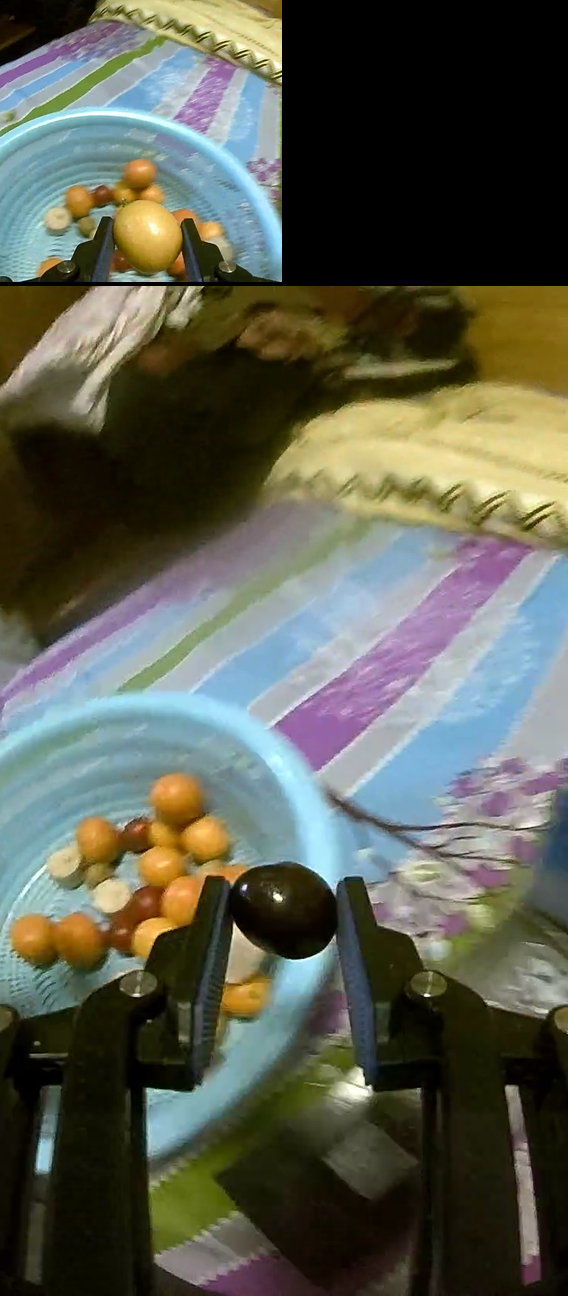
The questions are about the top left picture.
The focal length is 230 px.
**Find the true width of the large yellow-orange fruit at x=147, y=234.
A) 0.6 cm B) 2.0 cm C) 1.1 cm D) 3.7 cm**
D)

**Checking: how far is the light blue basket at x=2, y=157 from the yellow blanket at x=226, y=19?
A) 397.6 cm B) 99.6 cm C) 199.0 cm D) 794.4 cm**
B)

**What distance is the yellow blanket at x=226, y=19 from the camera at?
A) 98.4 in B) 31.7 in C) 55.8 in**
B)

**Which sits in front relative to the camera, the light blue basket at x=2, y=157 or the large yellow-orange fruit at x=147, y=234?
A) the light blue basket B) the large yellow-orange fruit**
B)

